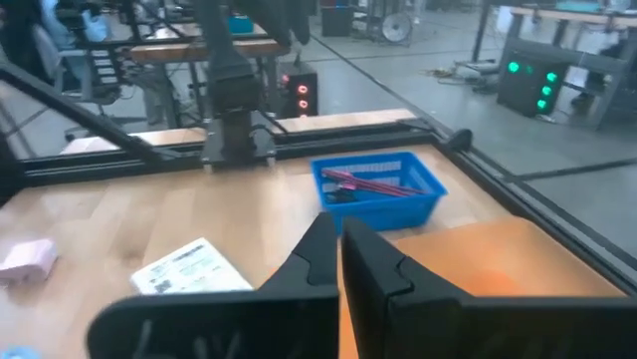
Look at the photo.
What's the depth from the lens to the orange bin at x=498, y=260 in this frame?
Around 0.35 meters.

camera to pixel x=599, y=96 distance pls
It's about 2.70 meters away.

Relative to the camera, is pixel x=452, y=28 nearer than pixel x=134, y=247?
no

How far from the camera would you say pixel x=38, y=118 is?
It's 2.68 meters away.

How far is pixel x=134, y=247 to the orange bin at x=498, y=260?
It's about 0.42 meters.

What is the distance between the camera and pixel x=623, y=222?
The camera is 1.71 meters from pixel x=623, y=222.

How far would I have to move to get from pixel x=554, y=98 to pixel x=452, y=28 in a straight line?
Straight line: 1.98 meters.

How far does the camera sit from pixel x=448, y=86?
I'd say 3.77 meters.

